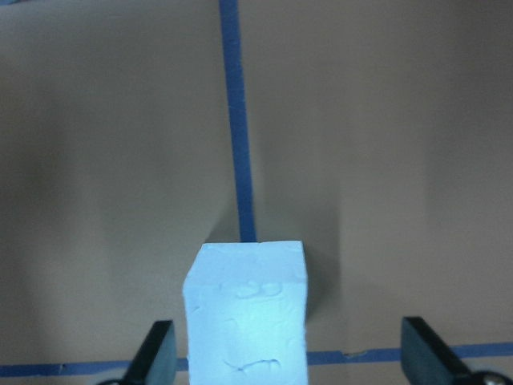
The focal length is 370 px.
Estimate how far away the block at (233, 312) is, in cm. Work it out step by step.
Actual size ≈ 5.7 cm
Edge pixels: (186, 313), (305, 312)
Apparent size = √((305 − 186)² + (313 − 312)²) = 119 px
Distance from the camera = focal length × actual size / apparent size = 370 × 5.7 / 119 = 17.7 cm
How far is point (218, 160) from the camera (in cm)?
22.1
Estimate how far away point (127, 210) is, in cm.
23.3
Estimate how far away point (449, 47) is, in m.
0.20
